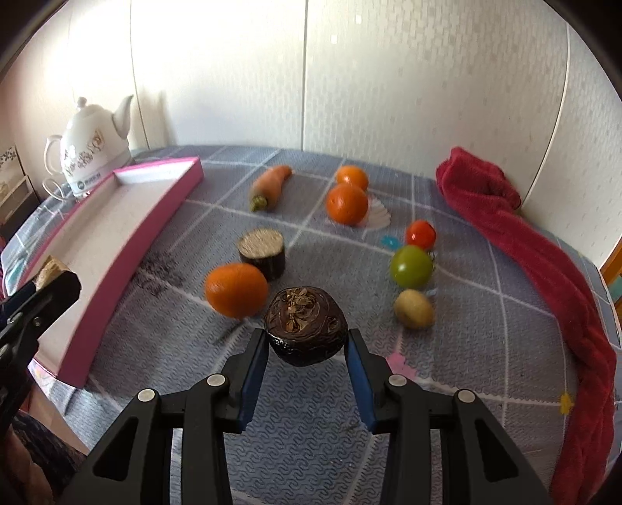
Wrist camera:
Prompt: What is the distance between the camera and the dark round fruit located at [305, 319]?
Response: 10.7 centimeters

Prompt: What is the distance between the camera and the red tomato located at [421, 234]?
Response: 19.6 centimeters

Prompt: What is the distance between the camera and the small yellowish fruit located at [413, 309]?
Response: 14.7 centimeters

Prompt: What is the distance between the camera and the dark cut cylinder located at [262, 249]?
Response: 16.8 centimeters

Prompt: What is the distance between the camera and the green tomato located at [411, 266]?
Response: 16.3 centimeters

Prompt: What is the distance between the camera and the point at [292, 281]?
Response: 18.2 centimeters

